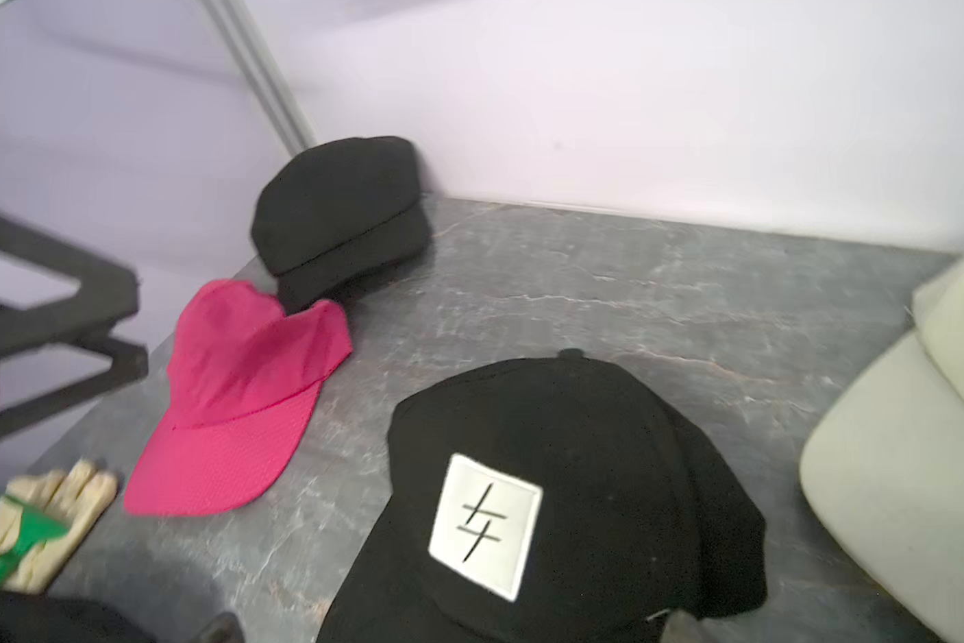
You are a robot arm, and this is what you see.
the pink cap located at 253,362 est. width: 12.4 cm.
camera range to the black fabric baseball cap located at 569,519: 18.7 cm.
